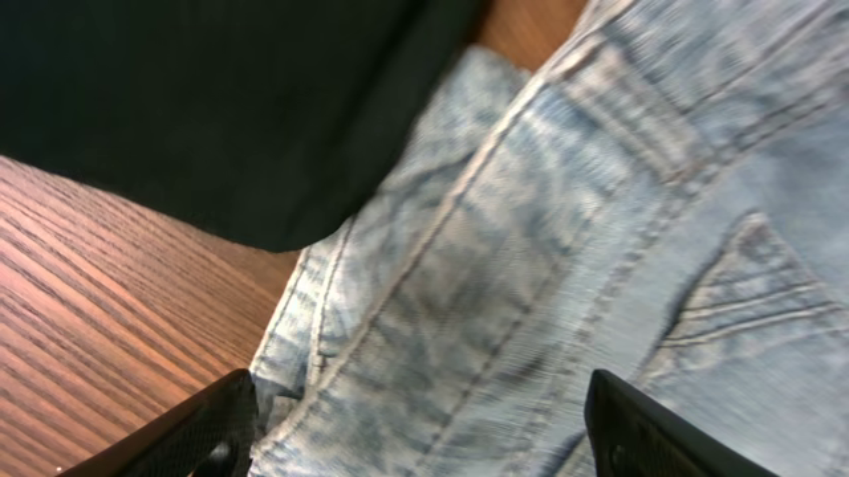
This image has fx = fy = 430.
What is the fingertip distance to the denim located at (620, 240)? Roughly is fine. 0.10 m
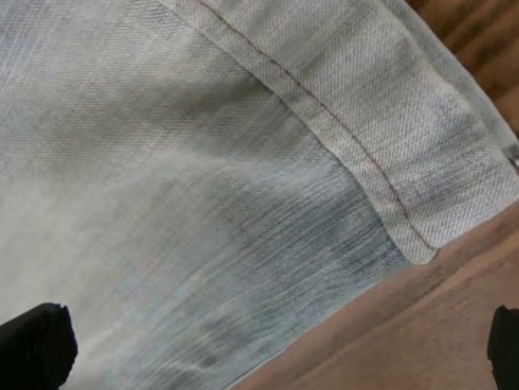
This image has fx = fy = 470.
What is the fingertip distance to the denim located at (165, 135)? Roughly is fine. 0.06 m
